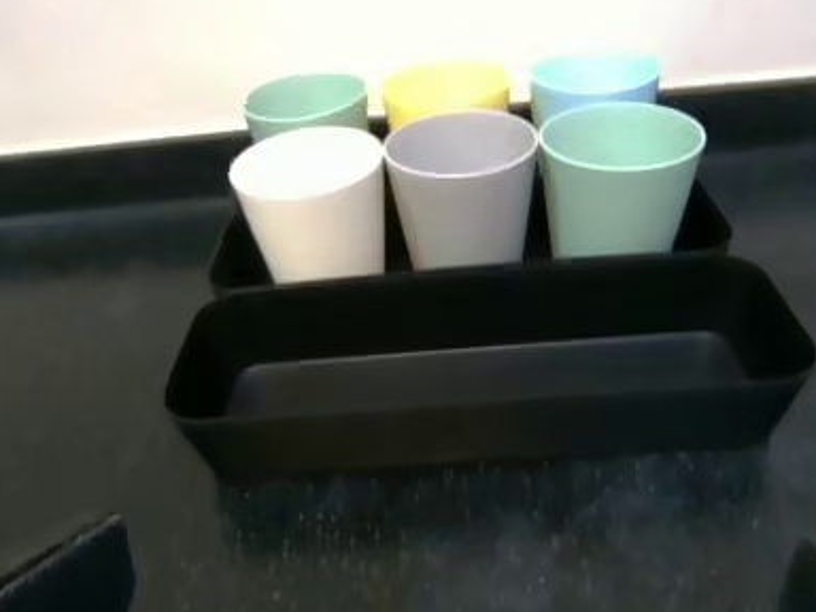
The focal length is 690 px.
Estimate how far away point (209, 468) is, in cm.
30.4
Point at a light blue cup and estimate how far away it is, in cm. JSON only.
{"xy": [591, 75], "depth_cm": 40.6}
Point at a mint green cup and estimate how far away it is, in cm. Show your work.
Location: (621, 171)
Opposite edges: (545, 182), (696, 174)
Span in the image = √((696 − 545)² + (182 − 174)²) = 151 px
True span ≈ 6.5 cm
Distance from the camera = focal length × true span / span in the image = 690 × 6.5 / 151 = 29.7 cm
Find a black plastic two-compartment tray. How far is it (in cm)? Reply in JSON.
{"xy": [487, 402], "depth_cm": 25.8}
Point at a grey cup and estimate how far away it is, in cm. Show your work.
Location: (464, 181)
Opposite edges: (392, 193), (532, 183)
Span in the image = √((532 − 392)² + (193 − 183)²) = 140 px
True span ≈ 6.5 cm
Distance from the camera = focal length × true span / span in the image = 690 × 6.5 / 140 = 32.0 cm
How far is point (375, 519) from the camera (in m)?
0.276
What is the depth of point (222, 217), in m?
0.469
